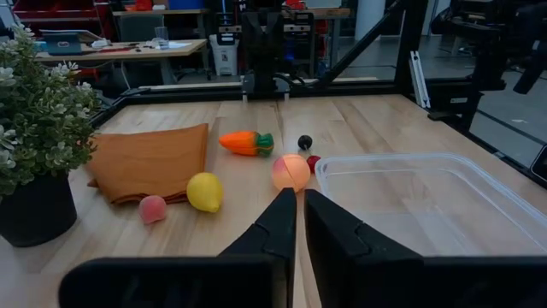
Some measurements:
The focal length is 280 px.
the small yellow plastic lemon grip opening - 4.2cm
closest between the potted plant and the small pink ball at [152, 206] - the potted plant
